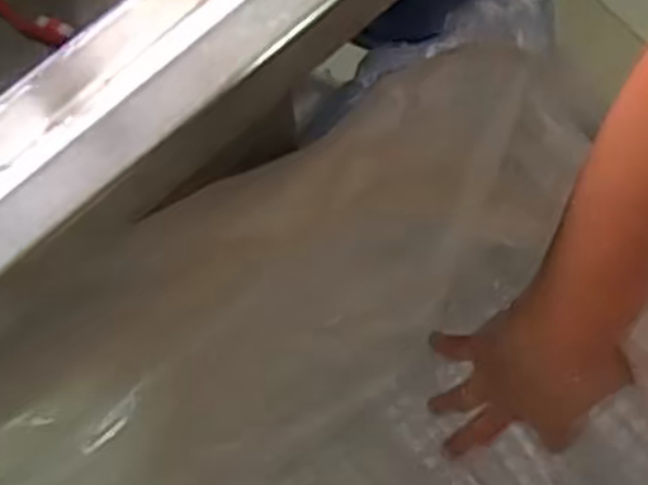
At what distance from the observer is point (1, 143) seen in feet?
1.172

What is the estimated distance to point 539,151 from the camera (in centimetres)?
51.9

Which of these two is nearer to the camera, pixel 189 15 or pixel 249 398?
pixel 189 15

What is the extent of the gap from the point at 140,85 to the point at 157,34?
2.3 centimetres

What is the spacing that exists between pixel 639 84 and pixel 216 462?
1.028 feet

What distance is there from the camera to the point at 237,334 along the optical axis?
50.9 centimetres

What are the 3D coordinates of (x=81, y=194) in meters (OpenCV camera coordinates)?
(-0.091, -0.018, 0.345)

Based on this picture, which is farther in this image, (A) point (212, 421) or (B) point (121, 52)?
(A) point (212, 421)

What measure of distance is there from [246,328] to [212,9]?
0.663 ft

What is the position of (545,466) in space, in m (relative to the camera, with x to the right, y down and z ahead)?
(0.147, 0.149, 0.612)

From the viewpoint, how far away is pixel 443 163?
0.537 m

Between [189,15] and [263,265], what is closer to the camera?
[189,15]

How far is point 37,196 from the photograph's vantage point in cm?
34.2

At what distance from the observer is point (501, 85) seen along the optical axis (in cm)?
51.7

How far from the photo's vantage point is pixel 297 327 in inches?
20.56

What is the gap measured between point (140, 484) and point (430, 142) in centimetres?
25.3

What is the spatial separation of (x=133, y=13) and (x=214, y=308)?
0.180 m

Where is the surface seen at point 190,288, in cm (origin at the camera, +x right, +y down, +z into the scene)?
(-7.0, 2.4, 48.7)

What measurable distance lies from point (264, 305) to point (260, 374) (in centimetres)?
4.3

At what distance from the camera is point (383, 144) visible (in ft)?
1.770

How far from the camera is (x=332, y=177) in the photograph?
1.733 ft
